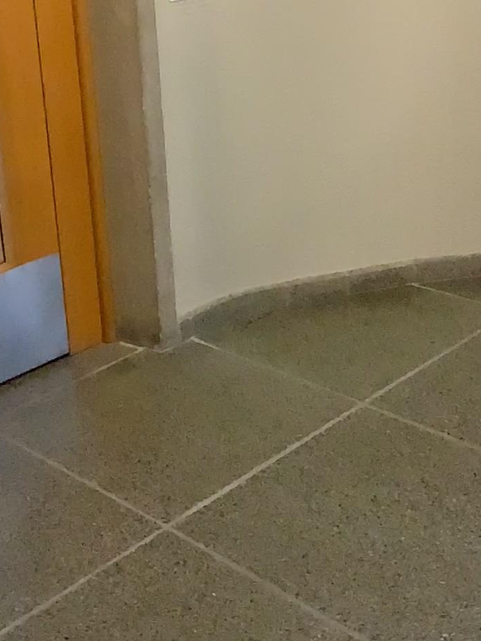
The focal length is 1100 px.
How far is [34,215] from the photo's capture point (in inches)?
117

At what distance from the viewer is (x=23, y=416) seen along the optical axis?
2.85m

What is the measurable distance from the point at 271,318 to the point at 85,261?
0.60 metres

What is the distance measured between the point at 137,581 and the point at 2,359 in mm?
971

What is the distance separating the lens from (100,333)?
3.13m

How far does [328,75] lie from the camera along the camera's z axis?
10.5 feet

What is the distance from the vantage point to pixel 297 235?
3.37m

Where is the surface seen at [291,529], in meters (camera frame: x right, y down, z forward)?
(0.11, 0.43, 2.34)

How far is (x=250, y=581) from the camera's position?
2.19 metres

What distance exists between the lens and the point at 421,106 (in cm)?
333

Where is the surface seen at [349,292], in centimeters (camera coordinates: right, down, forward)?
(34, -9, 343)

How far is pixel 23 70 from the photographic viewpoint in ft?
9.20

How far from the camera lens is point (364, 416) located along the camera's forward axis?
277 cm

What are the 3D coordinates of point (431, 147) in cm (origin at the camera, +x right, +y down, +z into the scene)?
(59, -54, 340)
